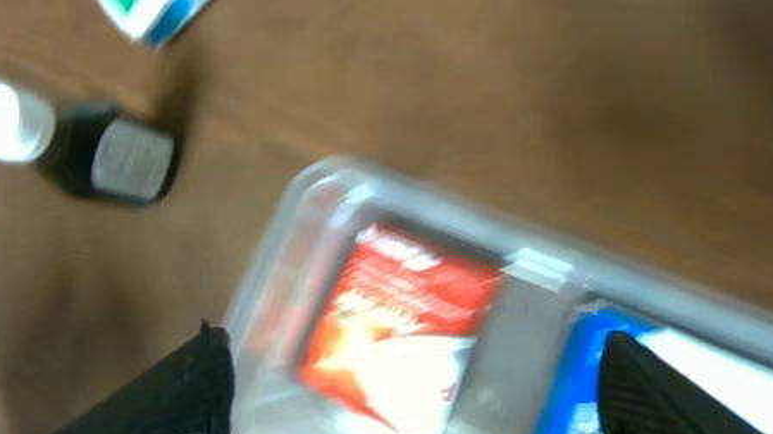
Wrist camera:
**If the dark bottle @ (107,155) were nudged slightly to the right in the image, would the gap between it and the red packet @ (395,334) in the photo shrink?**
Yes

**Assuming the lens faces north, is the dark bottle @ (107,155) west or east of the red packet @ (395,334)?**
West

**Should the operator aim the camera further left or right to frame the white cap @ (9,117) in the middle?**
Left

